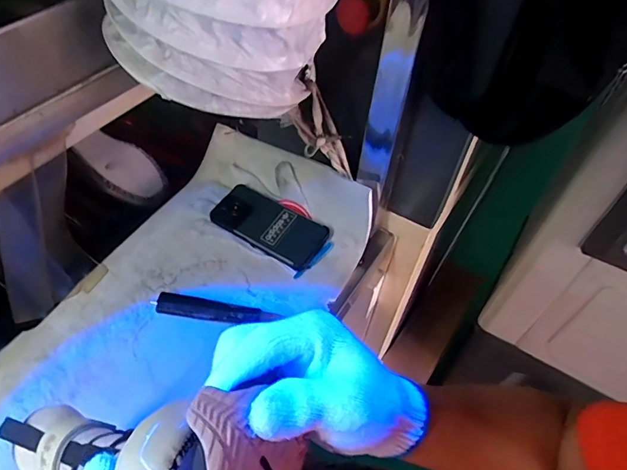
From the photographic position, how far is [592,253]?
64.6cm

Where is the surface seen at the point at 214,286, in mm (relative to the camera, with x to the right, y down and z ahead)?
(-133, 68, 594)

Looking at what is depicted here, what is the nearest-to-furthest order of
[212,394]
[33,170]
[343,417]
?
[212,394]
[343,417]
[33,170]

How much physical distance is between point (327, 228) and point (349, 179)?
8.2 cm

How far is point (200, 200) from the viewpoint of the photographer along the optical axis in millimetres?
688

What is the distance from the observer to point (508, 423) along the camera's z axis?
1.329 ft

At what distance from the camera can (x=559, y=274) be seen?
0.71m

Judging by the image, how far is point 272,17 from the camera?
346 millimetres

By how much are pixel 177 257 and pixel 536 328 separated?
60.0 centimetres

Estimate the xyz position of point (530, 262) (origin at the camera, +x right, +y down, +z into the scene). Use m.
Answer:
(0.324, 0.041, 0.726)

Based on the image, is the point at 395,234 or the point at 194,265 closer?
the point at 194,265

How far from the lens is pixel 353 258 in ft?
2.10

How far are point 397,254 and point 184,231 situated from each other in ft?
1.10

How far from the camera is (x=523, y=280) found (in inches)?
29.79

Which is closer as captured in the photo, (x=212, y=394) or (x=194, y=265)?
(x=212, y=394)

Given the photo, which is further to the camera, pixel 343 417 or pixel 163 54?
pixel 163 54

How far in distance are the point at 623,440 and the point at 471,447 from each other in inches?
3.99

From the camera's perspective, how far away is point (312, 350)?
29.0cm

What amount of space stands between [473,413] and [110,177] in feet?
1.98

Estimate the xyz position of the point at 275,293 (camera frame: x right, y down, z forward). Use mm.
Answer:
(-52, 77, 601)

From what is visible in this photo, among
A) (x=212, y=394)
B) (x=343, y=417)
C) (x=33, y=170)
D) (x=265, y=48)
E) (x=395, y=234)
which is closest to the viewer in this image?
(x=212, y=394)

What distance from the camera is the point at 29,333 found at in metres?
0.53

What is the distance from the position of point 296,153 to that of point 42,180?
0.36 meters
